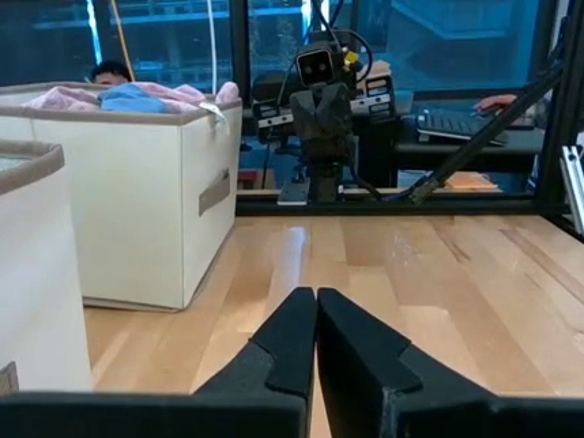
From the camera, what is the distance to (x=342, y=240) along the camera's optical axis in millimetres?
669

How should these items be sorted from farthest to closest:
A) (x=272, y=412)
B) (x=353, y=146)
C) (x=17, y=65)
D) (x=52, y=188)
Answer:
(x=17, y=65)
(x=353, y=146)
(x=52, y=188)
(x=272, y=412)

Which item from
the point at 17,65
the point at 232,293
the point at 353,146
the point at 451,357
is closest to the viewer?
the point at 451,357

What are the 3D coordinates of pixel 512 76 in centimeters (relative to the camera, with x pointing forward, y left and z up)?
(341.9, -163.5, 105.7)

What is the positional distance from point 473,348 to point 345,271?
19.1 cm

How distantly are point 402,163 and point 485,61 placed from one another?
272.2cm

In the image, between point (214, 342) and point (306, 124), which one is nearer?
point (214, 342)

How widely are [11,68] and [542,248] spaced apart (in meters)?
3.791

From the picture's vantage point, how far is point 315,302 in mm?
94

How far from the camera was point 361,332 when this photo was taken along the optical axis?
79 mm

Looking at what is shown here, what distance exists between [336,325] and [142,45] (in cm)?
367.1

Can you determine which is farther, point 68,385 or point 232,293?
point 232,293

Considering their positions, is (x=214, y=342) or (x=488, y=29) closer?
(x=214, y=342)

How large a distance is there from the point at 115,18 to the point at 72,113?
3305mm

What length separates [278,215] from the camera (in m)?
0.778

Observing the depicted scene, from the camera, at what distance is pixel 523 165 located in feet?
3.450

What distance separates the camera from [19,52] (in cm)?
321.0

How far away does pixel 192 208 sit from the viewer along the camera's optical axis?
1.527 feet

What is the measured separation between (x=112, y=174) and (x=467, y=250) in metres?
0.476

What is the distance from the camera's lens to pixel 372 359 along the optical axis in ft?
0.225

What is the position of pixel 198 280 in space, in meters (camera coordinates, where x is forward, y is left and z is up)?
(0.514, 0.112, -0.073)

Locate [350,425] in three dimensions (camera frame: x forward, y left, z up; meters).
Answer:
(0.075, -0.010, -0.035)

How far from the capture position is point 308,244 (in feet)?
2.137
